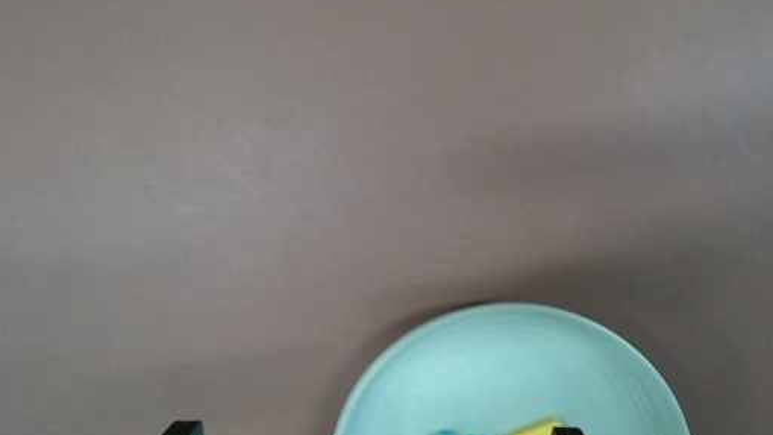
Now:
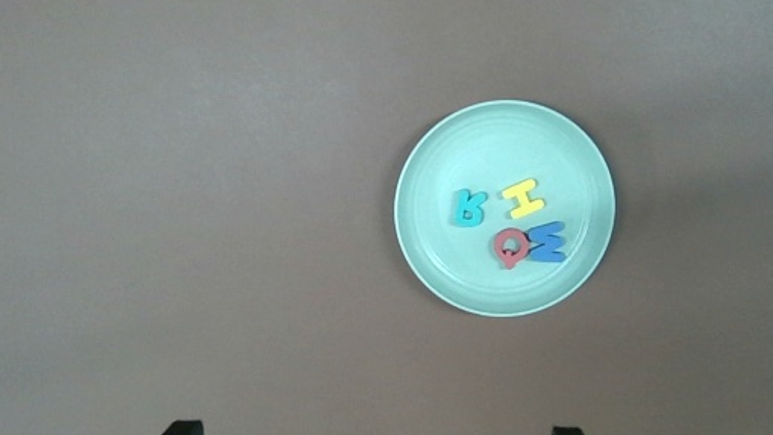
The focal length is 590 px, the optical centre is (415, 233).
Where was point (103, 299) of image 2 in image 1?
out of view
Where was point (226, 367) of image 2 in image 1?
out of view
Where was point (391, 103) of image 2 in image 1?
[334, 291]
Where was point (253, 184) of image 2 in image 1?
[110, 406]
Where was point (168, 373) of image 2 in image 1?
out of view
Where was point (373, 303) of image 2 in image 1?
out of view
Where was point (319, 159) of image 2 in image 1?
[215, 373]
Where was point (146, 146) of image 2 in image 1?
out of view
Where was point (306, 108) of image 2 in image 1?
[198, 292]
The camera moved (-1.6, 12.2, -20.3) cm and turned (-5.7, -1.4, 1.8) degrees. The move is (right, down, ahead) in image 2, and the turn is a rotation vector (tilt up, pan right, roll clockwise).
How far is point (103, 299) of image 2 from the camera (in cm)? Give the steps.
In image 1: out of view, so can't triangulate
Depth by eye ≈ 59.5 cm
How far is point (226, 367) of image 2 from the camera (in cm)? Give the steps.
In image 1: out of view, so can't triangulate
Depth by eye ≈ 60.5 cm
